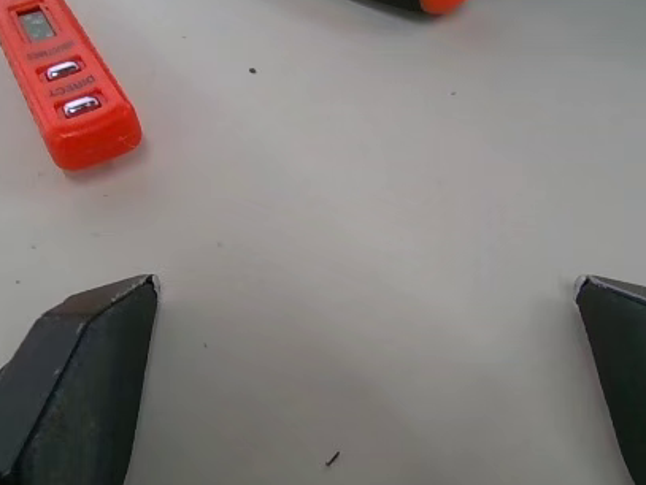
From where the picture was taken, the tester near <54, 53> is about 13.4 centimeters away.
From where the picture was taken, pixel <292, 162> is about 12.8 centimeters away.
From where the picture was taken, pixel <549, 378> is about 9.6 centimeters away.
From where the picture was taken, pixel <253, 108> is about 13.9 centimeters away.
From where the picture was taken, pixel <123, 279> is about 11.0 centimeters away.
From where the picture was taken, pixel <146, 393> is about 9.7 centimeters away.
